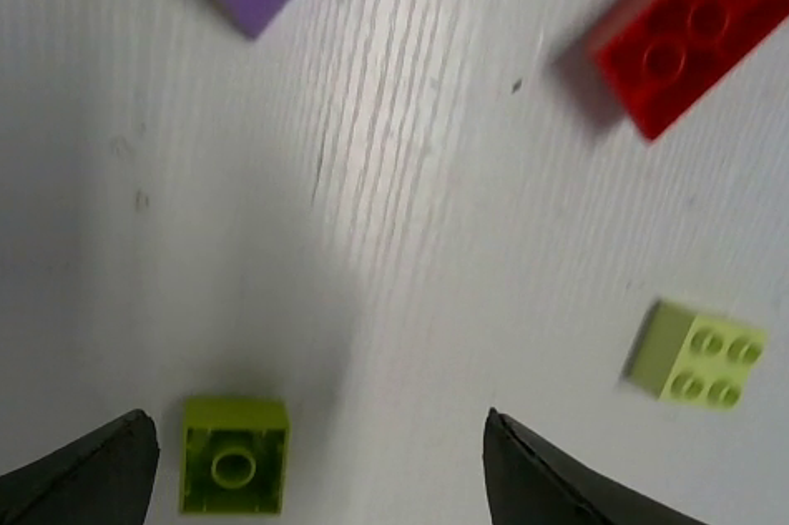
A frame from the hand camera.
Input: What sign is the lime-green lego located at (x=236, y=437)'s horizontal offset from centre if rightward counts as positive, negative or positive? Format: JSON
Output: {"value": "negative"}
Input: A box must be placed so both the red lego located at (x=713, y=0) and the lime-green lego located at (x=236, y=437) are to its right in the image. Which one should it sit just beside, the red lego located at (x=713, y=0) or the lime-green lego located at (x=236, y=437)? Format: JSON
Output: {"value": "the lime-green lego"}
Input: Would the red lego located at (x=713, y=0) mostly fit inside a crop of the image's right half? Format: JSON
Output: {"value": "yes"}
